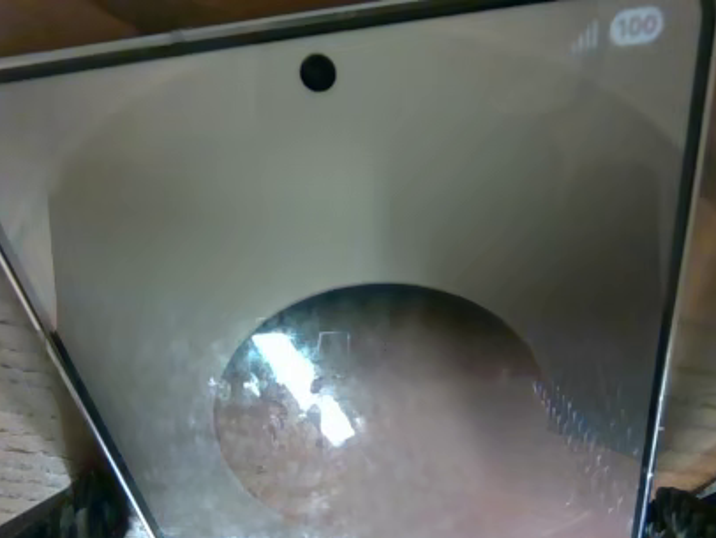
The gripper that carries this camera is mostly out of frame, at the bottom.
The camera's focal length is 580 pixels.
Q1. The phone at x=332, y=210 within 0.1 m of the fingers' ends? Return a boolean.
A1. True

